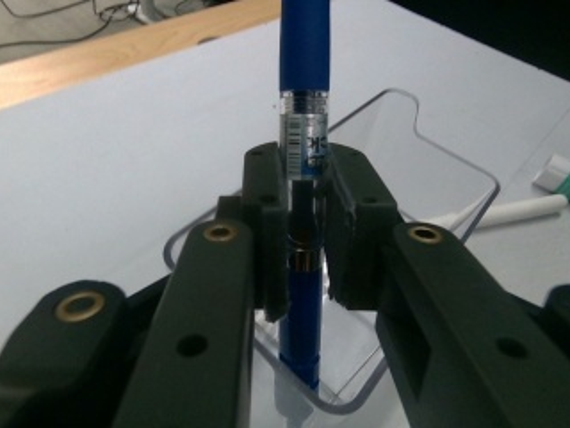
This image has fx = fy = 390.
Determine whether the spot at <300, 56> is located at a distance greater than 0.058 metres from the camera. Return a boolean.
True
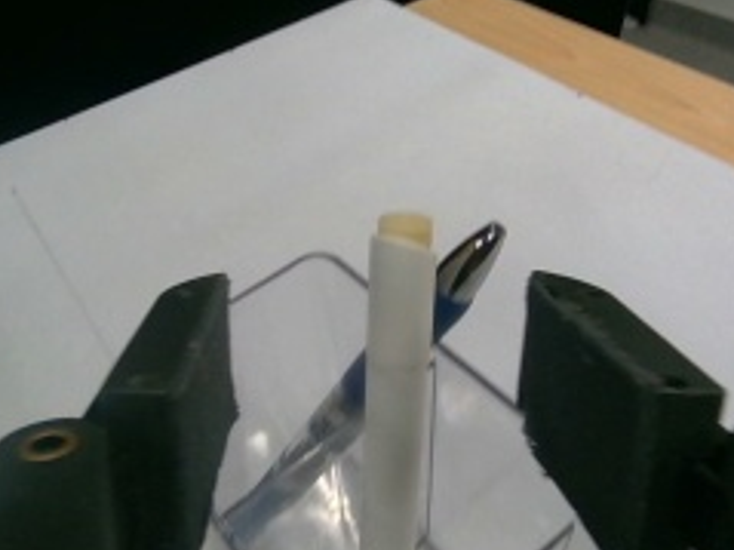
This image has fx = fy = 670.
Determine whether the spot at <437, 93> is located at a distance greater than 0.8 metres from the camera. Return a boolean.
False
